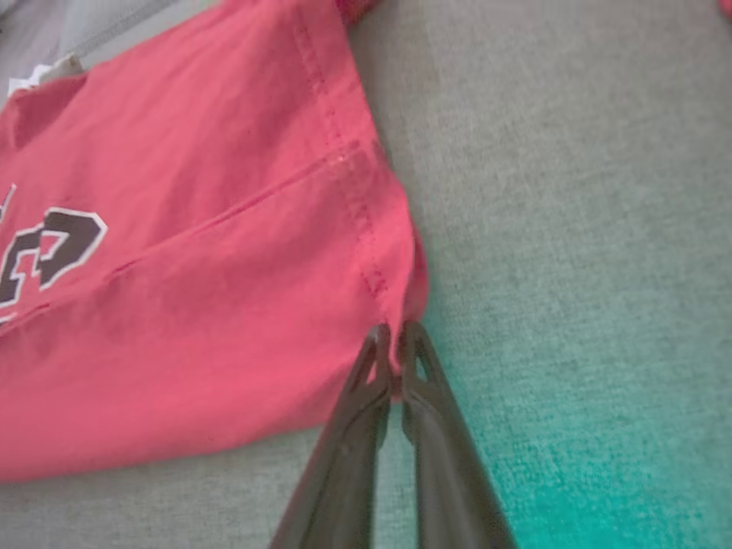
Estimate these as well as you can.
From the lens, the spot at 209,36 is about 21.3 cm away.
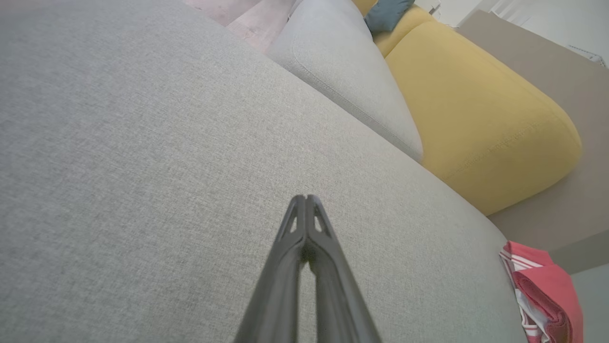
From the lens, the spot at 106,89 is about 18.5 cm away.
